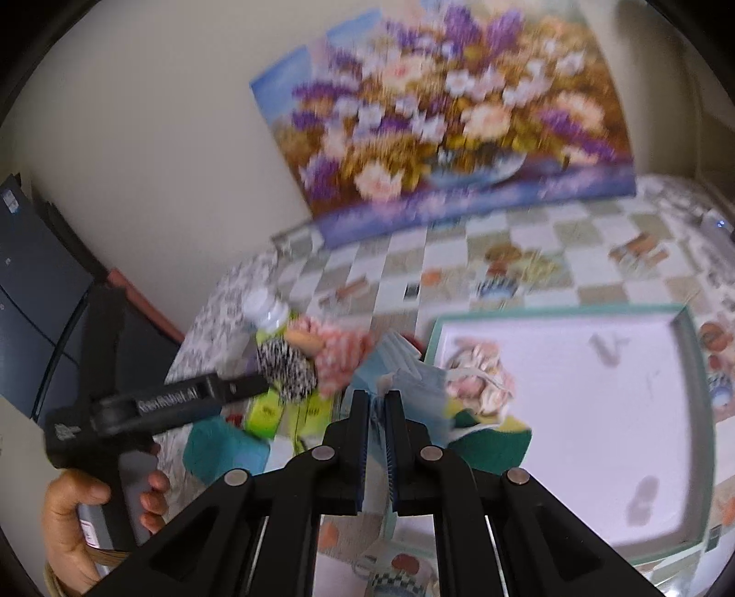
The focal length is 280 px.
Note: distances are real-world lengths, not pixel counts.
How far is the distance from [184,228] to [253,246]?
28.8cm

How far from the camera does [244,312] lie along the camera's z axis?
1.175 feet

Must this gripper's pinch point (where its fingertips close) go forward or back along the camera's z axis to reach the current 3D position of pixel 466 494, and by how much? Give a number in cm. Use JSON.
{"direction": "back", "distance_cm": 7.2}

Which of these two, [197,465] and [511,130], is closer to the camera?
[197,465]

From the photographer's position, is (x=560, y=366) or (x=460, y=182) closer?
(x=560, y=366)

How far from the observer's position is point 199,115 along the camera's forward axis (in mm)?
431

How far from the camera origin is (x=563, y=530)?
0.135ft

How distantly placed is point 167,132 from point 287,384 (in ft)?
2.43

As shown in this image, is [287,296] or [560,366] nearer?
[560,366]

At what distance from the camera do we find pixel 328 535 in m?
0.23

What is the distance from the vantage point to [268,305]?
0.36m

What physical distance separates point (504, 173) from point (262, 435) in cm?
50.4

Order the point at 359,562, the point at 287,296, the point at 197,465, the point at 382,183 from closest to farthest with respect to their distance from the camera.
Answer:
the point at 359,562 → the point at 197,465 → the point at 382,183 → the point at 287,296

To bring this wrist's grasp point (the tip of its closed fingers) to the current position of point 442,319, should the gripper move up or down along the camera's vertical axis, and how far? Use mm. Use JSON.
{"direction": "up", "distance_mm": 41}

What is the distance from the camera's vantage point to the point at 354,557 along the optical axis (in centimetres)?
20.2

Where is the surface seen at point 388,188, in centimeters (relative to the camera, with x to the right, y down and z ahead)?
(2.6, -22.4, 43.1)

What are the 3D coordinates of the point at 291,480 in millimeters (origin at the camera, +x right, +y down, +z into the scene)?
(-21, 41, 64)

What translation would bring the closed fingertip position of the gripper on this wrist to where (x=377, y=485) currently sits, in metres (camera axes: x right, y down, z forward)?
(0.004, 0.122, 0.115)

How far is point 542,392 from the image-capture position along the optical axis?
0.22 metres

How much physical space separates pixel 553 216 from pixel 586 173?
0.10 meters

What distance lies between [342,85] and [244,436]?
0.53 metres

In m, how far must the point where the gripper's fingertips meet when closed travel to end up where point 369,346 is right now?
0.21

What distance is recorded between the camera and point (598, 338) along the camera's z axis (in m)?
0.21

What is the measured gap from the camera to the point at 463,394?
0.763ft

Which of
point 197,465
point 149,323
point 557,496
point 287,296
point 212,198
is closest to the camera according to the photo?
point 557,496

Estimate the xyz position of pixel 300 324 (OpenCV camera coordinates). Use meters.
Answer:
(-0.096, 0.002, 0.368)

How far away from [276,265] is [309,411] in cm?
44.5
